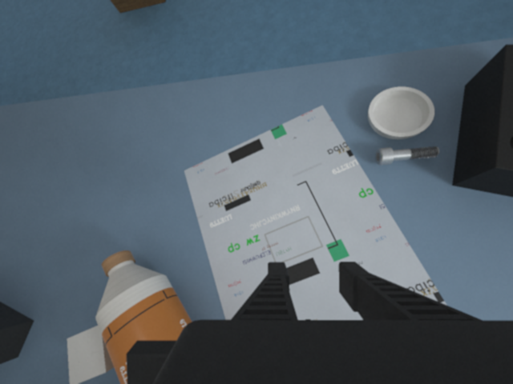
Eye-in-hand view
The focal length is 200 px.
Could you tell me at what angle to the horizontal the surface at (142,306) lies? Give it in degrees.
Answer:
43
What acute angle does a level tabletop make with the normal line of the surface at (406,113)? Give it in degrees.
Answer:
90
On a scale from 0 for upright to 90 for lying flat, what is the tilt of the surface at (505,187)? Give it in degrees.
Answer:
0
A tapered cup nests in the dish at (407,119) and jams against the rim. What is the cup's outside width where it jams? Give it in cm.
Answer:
6
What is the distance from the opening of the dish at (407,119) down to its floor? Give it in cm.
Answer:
1
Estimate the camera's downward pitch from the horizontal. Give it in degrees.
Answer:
70
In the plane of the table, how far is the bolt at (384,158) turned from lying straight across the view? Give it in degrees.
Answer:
0
